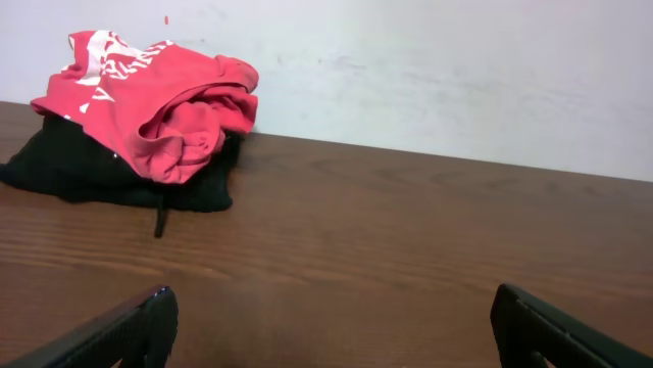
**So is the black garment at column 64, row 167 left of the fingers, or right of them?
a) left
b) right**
a

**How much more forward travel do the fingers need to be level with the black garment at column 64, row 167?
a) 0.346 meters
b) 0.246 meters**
b

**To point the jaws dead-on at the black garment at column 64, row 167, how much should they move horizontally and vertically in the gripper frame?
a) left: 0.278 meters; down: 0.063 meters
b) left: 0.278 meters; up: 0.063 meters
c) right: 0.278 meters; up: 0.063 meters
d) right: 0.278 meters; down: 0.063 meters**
a

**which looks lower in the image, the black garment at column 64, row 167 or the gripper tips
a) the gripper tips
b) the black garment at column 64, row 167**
a

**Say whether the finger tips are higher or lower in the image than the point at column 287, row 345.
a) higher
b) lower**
a

